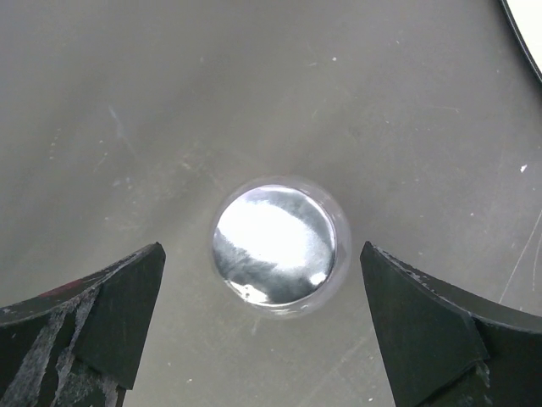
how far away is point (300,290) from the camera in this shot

0.13 m.

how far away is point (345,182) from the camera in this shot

0.26 m.

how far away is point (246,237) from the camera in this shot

0.14 m.

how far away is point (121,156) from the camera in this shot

0.28 m.

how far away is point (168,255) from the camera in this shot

0.27 m.

